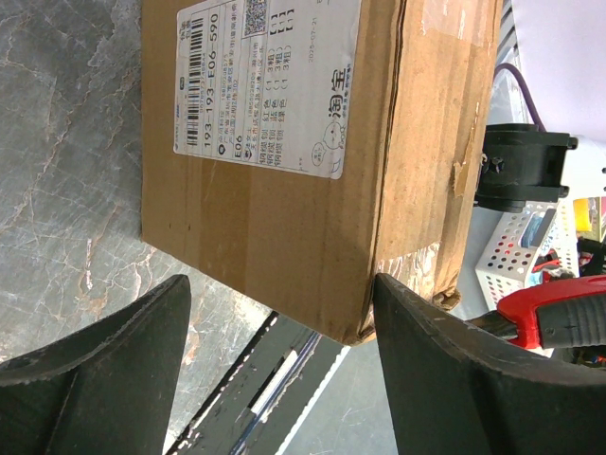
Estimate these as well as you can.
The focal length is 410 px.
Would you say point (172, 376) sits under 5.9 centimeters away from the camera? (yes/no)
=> No.
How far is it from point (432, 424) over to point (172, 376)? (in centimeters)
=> Roughly 7.4 centimeters.
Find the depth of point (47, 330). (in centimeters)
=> Roughly 24.5 centimeters.
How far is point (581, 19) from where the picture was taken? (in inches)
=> Roughly 23.2 inches.
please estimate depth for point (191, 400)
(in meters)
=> Roughly 0.333 meters.
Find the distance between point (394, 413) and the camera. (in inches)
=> Roughly 4.6 inches.
